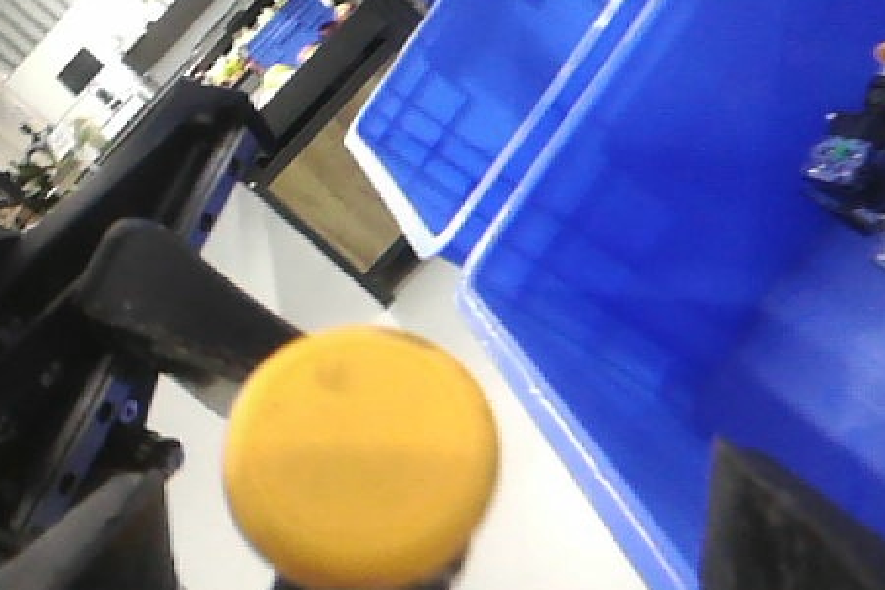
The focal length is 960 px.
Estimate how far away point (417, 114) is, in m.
0.95
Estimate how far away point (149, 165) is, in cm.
20.6
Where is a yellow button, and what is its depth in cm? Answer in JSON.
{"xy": [360, 452], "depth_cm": 13.0}
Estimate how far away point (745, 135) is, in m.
0.52
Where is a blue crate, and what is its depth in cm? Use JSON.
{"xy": [661, 292], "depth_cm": 53.8}
